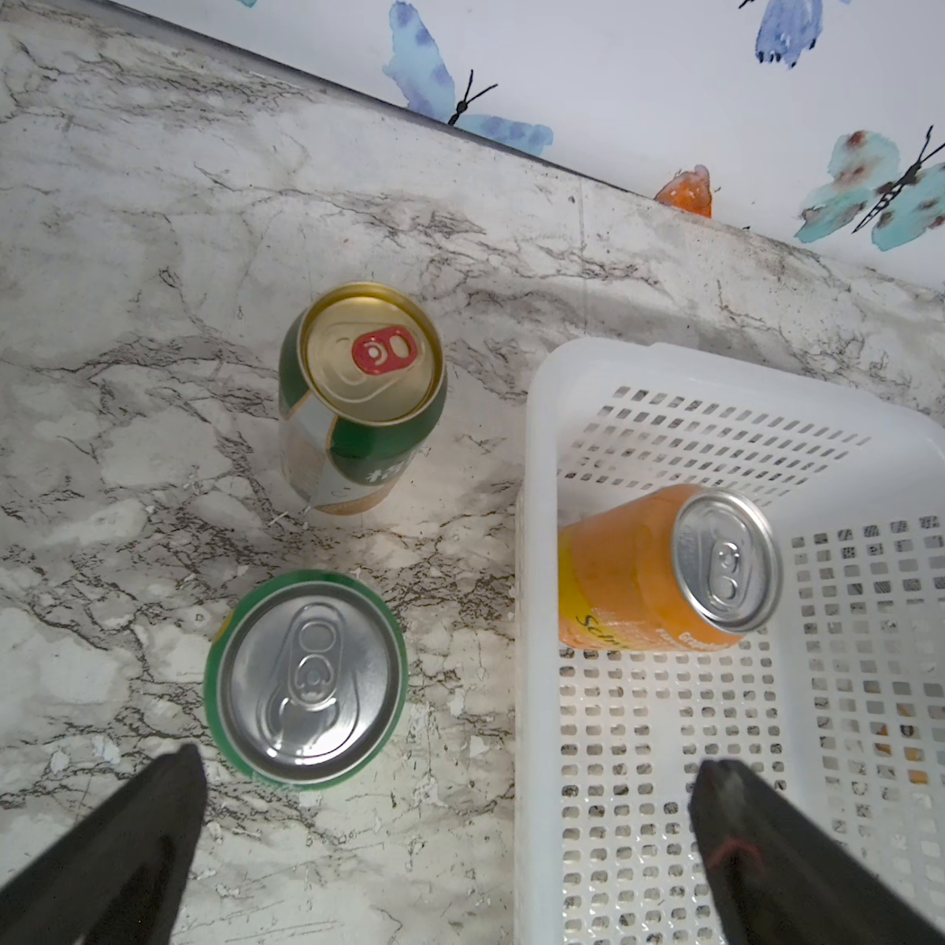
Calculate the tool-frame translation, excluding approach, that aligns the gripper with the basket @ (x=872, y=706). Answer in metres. The alignment correction needed for the basket @ (x=872, y=706) in the tool frame is 0.239 m to the right and 0.151 m down.
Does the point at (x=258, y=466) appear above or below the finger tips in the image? In the image, the point at (x=258, y=466) is above the finger tips.
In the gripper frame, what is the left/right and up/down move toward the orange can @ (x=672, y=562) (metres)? The in-plane displacement from the gripper axis to the orange can @ (x=672, y=562) amounts to 0.084 m to the right and 0.026 m down.
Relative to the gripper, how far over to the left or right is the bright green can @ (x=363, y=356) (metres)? For the bright green can @ (x=363, y=356): 0.030 m to the left.
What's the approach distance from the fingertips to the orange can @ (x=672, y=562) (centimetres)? 10.0 cm or so.
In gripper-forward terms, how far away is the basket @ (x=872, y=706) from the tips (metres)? I'd say 0.149 m.
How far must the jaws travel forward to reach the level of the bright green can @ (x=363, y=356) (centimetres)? Still 12.7 cm.
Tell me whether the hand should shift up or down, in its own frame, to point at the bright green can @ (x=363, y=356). In the end effector's frame, the vertical direction toward the bright green can @ (x=363, y=356) is up.
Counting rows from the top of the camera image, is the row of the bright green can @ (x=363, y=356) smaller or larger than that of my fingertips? The row number is smaller for the bright green can @ (x=363, y=356).
